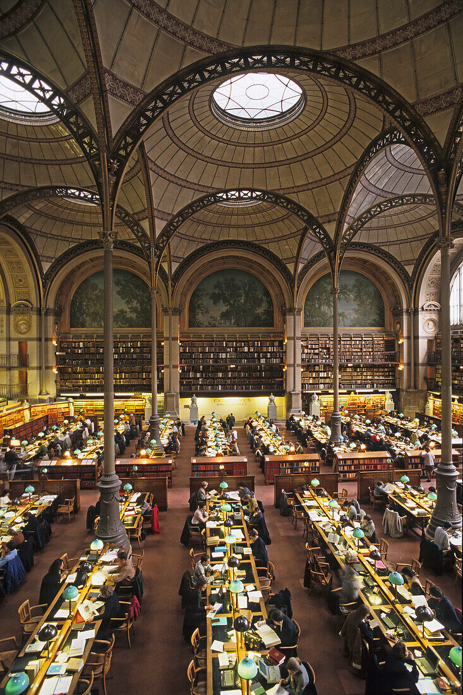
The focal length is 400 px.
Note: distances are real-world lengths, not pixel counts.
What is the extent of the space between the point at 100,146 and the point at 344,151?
1081 centimetres

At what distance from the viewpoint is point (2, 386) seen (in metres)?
23.6

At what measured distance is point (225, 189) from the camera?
1898 centimetres

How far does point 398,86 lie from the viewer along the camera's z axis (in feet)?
32.9

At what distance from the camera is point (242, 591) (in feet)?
22.2

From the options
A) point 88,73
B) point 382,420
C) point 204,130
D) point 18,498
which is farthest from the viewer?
point 382,420

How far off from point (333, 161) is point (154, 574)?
1668 centimetres

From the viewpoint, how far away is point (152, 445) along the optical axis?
17.1 m

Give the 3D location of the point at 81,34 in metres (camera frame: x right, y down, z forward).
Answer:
(-3.04, -6.36, 8.04)

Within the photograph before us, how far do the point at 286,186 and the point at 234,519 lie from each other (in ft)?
49.7

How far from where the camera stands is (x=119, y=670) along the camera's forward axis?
250 inches

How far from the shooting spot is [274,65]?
10.1 meters

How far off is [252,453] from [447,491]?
10.7 m

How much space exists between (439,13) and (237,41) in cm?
449

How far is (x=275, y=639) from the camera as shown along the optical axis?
225 inches

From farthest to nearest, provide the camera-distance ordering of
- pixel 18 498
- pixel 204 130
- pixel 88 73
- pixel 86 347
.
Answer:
pixel 86 347
pixel 204 130
pixel 18 498
pixel 88 73

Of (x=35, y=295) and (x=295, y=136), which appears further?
(x=35, y=295)

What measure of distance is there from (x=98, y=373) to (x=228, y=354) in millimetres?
9095

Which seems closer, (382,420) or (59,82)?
(59,82)

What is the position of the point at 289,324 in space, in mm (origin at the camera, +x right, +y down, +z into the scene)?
(3938, -1563, 26828)

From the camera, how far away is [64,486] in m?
12.8

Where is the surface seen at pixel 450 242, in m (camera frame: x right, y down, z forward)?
(5.93, -2.84, 10.74)
